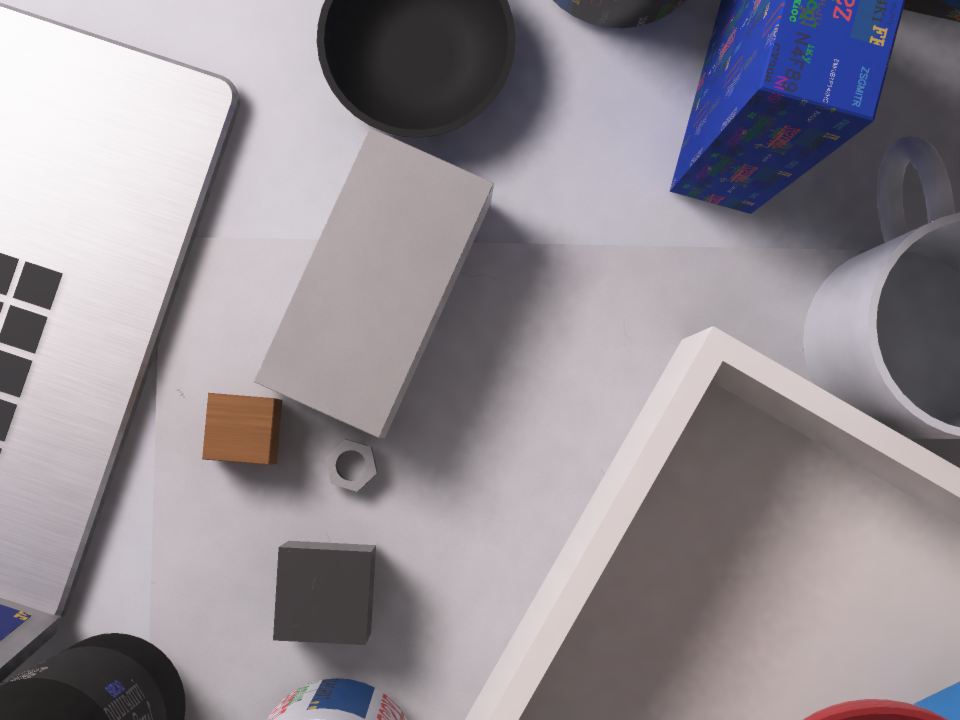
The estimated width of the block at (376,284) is 0.05 m.
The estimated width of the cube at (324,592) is 0.04 m.
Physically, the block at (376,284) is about 0.11 m in length.
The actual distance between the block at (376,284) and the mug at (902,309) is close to 0.22 m.
